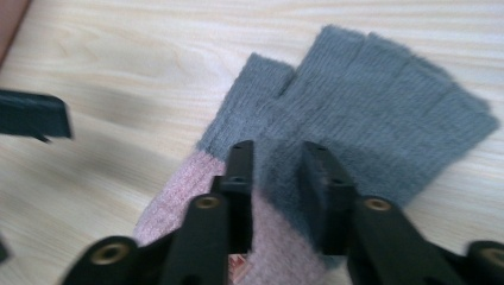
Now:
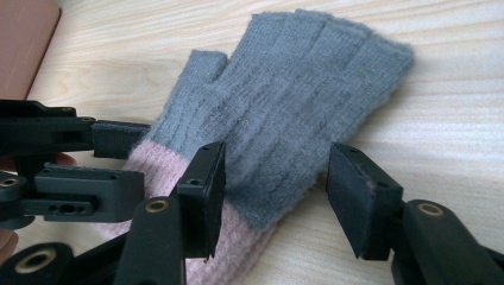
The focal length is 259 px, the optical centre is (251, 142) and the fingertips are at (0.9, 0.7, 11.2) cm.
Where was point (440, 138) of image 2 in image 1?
out of view
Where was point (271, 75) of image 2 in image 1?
[347, 105]
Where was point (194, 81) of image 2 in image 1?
[256, 91]
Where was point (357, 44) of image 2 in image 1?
[440, 92]
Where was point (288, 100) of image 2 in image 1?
[366, 138]
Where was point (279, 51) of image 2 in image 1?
[355, 80]
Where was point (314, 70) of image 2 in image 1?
[393, 110]
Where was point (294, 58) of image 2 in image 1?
[371, 92]
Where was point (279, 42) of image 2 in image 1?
[355, 68]
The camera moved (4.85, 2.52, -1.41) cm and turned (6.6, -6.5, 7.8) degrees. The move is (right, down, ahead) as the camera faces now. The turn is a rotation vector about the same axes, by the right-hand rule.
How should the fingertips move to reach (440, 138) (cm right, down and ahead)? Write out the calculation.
Match in image 1: out of view, so can't triangulate
Estimated depth ≈ 10.7 cm
Right of the camera = (x - centre x) × depth / focal length = (440 - 251) × 10.7 / 259 = 7.8 cm
Down from the camera = (y - centre y) × depth / focal length = (138 - 142) × 10.7 / 259 = -0.2 cm
From the fingertips = (right, down, depth) - fingertips = (7.8, -0.2, 10.7) - (0.9, 0.7, 11.2) = (6.9, -0.9, -0.5) cm
If I closed now, would that point be between the fingertips? no
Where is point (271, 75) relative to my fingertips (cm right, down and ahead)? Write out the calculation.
Match in image 1: (347, 105)
Lens distortion: small
Corrected for the turn = (347, 105) rotated by (-6.6, 6.5, -7.8) degrees = (376, 119)
Shift in x = 376 - 271 = 105 px
Pixels from centre = 376 - 251 = 125 px
Depth = (focal length × move right - pixels from centre × move ahead) / shift = (259 × 4.85 - 125 × (-1.41)) / 105 = (1256.15 - (-176.25)) / 105 = 1432.4 / 105 = 13.6 cm
Right of the camera = (x - centre x) × depth / focal length = (271 - 251) × 13.6 / 259 = 1.1 cm
Down from the camera = (y - centre y) × depth / focal length = (75 - 142) × 13.6 / 259 = -3.5 cm
From the fingertips = (right, down, depth) - fingertips = (1.1, -3.5, 13.6) - (0.9, 0.7, 11.2) = (0.2, -4.2, 2.4) cm
If I closed now, would that point be between the fingertips? no
